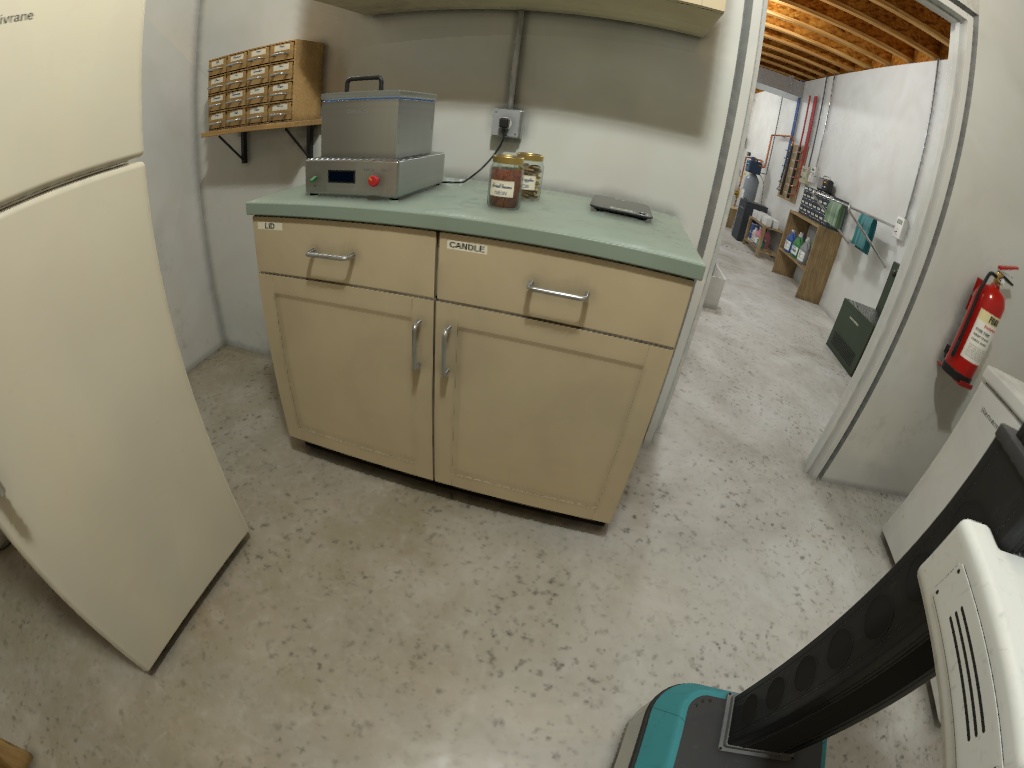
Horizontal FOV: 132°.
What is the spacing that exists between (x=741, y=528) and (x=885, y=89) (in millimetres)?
4240

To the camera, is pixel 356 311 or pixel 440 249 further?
pixel 356 311

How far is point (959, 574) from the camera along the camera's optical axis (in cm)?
22.8

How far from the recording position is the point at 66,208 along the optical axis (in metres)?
0.416

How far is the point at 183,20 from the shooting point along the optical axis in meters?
1.034

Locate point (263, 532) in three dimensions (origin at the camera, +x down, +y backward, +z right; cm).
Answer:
(45.9, -117.2, -76.8)

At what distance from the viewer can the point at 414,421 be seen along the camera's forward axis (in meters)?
1.210

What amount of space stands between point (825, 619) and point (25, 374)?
2076 millimetres

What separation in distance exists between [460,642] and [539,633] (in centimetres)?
20.8

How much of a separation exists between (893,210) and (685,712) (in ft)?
12.993

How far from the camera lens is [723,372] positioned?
2.321 meters

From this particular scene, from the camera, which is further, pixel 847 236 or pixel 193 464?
pixel 847 236

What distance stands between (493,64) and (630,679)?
1.782m

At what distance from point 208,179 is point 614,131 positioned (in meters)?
1.718

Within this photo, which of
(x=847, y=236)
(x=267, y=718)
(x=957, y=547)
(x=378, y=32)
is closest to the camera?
(x=957, y=547)

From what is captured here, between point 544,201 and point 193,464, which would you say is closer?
point 193,464

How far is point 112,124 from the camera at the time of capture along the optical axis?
0.442 meters

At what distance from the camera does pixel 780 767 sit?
514 millimetres

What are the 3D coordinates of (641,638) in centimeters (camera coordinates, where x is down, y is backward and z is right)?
(69.4, -103.9, 35.3)

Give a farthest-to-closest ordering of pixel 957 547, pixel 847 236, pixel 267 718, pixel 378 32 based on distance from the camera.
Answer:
pixel 847 236
pixel 378 32
pixel 267 718
pixel 957 547

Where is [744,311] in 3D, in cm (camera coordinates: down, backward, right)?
(-58.6, -322.0, 187.8)

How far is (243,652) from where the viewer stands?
84.7 centimetres

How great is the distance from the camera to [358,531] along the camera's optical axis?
124.4 centimetres
